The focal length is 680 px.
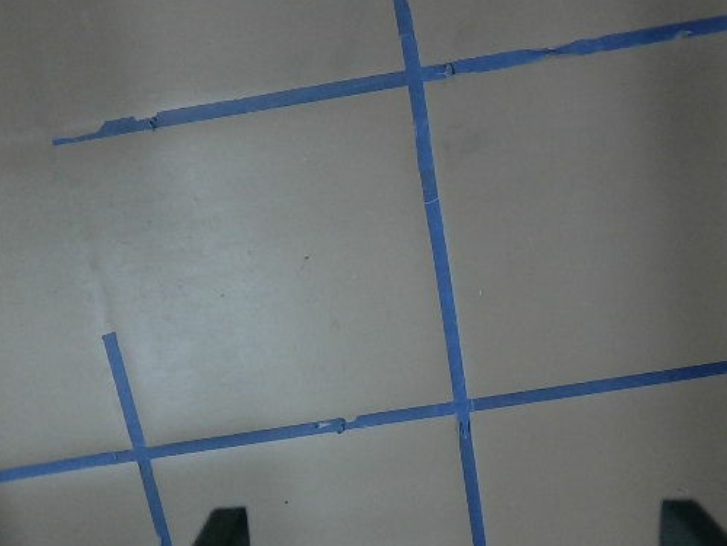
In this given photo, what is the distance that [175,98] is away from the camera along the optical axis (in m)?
0.461

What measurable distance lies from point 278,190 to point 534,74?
18.9 cm

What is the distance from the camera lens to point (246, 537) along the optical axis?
0.146 metres

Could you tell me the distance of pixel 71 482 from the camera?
1.756 feet

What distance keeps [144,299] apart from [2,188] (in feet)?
0.399

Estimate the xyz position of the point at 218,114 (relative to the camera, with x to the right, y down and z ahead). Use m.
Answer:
(-0.097, -0.107, 0.462)

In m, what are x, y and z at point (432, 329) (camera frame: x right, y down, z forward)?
(0.050, 0.041, 0.490)

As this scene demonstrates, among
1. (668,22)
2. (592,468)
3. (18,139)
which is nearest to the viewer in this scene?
(668,22)

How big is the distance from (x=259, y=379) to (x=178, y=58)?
23.1 centimetres

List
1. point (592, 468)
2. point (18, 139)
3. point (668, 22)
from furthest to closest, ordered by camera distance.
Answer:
point (592, 468) → point (18, 139) → point (668, 22)

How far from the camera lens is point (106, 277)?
49.4cm

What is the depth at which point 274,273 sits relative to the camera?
486 mm

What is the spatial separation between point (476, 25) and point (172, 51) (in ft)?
0.657

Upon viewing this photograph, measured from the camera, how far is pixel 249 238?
48.1 centimetres

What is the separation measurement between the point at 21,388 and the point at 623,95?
1.575ft

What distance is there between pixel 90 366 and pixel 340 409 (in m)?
0.187

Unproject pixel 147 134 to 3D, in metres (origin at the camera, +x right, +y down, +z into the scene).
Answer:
(-0.146, -0.094, 0.467)

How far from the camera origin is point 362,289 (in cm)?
48.6

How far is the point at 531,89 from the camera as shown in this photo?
0.446m

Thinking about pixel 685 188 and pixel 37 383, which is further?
pixel 37 383

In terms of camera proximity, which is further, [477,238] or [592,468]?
[592,468]

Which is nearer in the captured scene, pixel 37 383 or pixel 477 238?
pixel 477 238

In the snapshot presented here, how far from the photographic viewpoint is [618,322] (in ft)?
1.578
